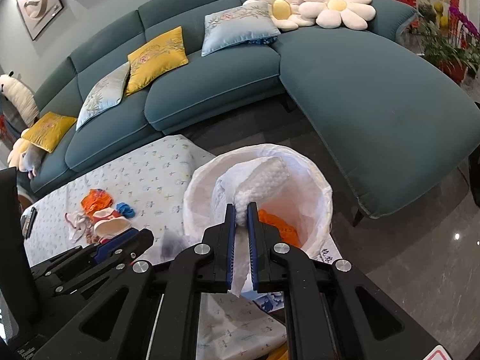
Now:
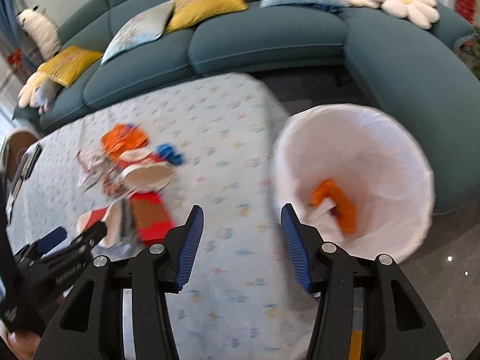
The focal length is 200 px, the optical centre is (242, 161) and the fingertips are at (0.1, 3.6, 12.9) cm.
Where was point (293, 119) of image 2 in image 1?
[197, 171]
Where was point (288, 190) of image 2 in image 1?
[191, 229]
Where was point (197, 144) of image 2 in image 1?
[143, 200]
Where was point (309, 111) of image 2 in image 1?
[212, 160]
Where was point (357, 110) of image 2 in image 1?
[256, 149]
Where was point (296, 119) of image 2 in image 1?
[200, 171]
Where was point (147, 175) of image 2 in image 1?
[111, 226]
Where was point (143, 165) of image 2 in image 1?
[108, 219]
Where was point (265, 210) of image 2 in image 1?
[183, 244]
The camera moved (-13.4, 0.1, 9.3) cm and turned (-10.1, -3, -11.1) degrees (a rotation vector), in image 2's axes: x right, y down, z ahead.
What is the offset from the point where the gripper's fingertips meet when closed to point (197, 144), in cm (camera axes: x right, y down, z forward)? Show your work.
Match in image 1: (143, 200)
Lens distortion: too large to triangulate
Estimated depth ≈ 33.5 cm
Right of the camera = (x - centre x) · depth / focal length = (197 - 242) · 33.5 / 200 = -7.5 cm
Down from the camera = (y - centre y) · depth / focal length = (144 - 161) · 33.5 / 200 = -2.8 cm
Offset = (right, down, depth) - fingertips = (-7.5, -2.8, 33.5) - (0.1, 3.6, 12.9) = (-7.6, -6.4, 20.6) cm
Between the fingers? no
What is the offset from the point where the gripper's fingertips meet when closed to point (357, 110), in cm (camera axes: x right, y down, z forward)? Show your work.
Match in image 1: (256, 149)
Lens distortion: too large to triangulate
Estimated depth ≈ 28.0 cm
Right of the camera ≈ 18.9 cm
Down from the camera ≈ -8.3 cm
Offset = (right, down, depth) - fingertips = (18.9, -8.3, 28.0) - (0.1, 3.6, 12.9) = (18.8, -11.9, 15.1) cm
Between the fingers? no
